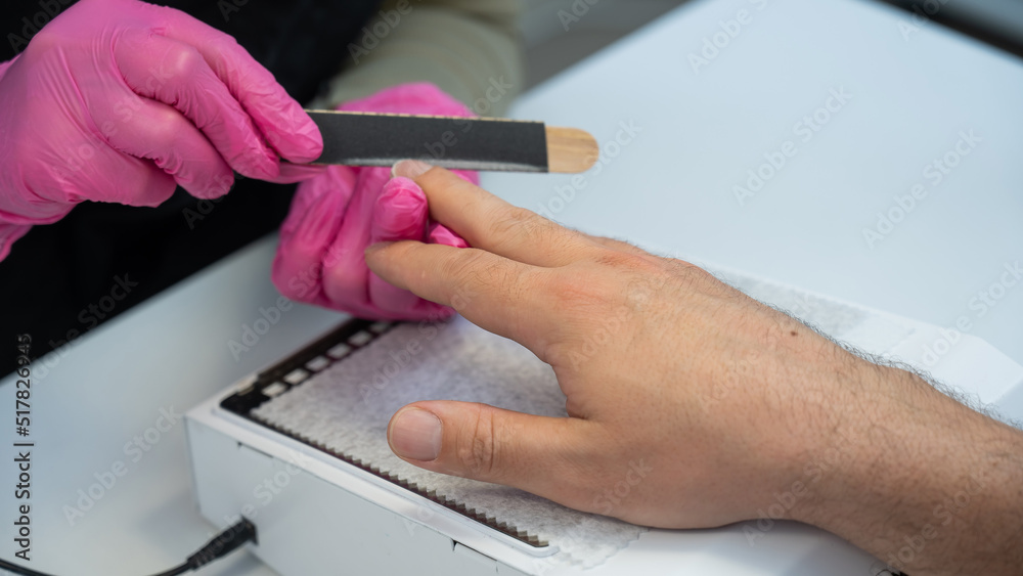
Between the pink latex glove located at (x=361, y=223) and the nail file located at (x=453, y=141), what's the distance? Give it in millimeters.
55 mm
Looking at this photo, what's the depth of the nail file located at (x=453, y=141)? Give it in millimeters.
388 mm
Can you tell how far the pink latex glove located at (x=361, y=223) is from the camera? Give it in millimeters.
416 mm
